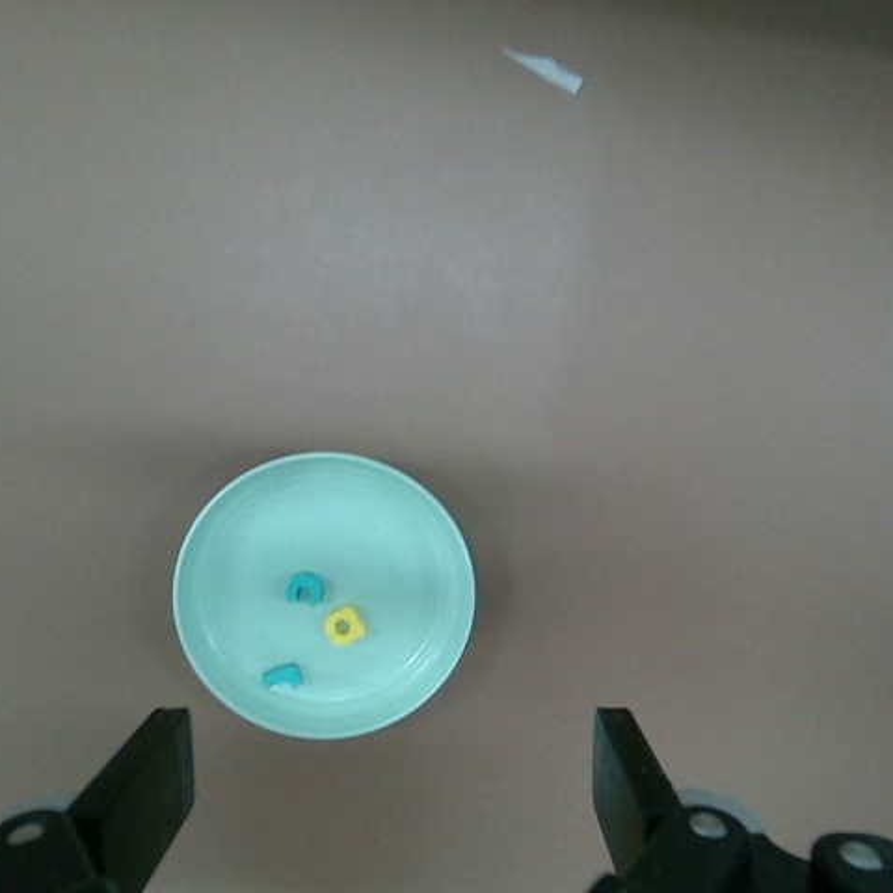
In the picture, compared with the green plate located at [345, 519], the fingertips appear lower.
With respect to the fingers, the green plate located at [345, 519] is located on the left.
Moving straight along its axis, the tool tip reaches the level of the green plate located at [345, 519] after 327 mm.
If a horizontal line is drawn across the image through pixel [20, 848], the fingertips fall above it.
